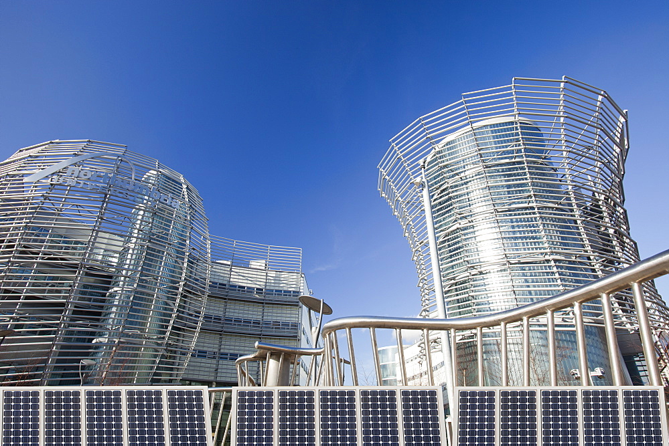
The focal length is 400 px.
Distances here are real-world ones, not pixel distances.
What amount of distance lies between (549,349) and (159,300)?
24381mm

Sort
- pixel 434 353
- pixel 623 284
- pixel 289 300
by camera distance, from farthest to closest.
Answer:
1. pixel 289 300
2. pixel 434 353
3. pixel 623 284

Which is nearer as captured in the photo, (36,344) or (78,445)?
(78,445)

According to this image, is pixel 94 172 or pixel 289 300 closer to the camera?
pixel 94 172

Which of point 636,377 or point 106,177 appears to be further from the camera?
point 636,377

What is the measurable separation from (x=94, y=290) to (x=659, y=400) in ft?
78.0

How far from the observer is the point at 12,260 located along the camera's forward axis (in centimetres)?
1967

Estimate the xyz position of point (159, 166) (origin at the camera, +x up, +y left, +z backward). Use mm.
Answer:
(3936, 12094, -27415)

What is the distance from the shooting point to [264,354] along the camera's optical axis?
446 inches

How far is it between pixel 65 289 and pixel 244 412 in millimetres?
21549

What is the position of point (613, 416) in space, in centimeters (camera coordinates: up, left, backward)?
(-183, -264, -374)

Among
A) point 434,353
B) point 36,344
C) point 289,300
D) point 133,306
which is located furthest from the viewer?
point 289,300

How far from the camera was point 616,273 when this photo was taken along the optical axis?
3.84 metres

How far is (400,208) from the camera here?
3029cm

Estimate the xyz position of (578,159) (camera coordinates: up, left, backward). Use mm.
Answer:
(4028, -15448, -25077)

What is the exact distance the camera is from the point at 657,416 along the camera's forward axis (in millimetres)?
3645

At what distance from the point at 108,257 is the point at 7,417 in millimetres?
23012

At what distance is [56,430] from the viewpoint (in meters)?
4.16

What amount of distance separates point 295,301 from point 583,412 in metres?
34.8

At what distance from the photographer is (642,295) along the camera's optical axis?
376 cm

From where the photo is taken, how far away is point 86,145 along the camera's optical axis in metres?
24.6

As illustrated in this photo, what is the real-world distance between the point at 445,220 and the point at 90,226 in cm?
2253

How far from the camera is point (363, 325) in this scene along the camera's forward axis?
6.20 meters
